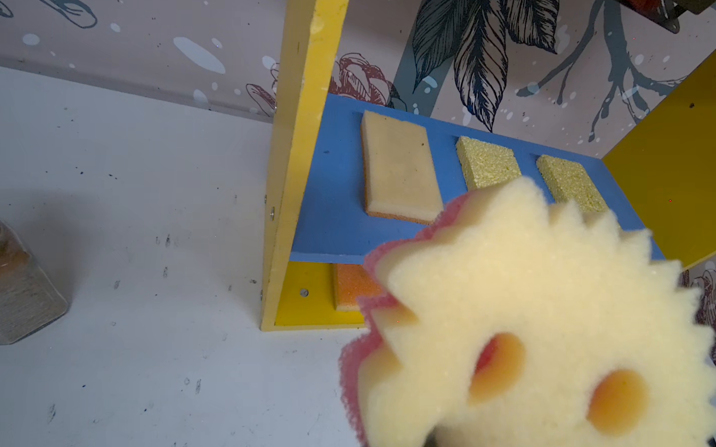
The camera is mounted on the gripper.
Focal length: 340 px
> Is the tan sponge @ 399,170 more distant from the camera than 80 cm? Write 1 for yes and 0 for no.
0
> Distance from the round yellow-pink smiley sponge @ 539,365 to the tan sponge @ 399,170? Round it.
approx. 26 cm
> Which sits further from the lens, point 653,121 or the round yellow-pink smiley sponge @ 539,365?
point 653,121
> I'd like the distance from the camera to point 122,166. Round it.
approx. 44 cm
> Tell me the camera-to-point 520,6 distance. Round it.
approx. 50 cm
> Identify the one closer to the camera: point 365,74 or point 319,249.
point 319,249
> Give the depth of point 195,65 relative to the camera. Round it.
approx. 53 cm
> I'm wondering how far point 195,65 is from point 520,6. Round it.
approx. 48 cm
